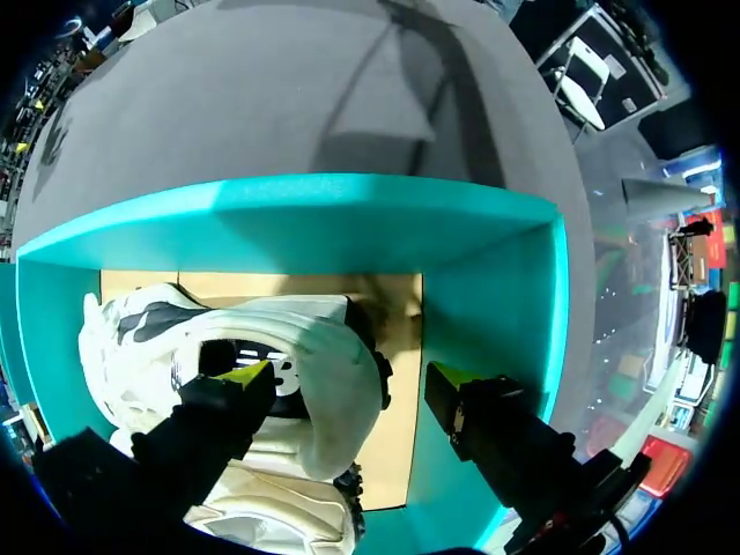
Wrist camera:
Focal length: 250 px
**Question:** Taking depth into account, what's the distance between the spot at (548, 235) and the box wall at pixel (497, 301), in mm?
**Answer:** Estimated: 39 mm.

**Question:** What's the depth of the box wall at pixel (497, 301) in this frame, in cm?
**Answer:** About 9.3 cm from the camera.

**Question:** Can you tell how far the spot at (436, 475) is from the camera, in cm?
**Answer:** 12.9 cm, roughly.

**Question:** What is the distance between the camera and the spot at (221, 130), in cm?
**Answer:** It's about 18.6 cm away.

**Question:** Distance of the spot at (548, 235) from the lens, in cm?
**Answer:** Maybe 6.3 cm.

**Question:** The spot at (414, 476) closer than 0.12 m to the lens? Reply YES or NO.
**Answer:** NO

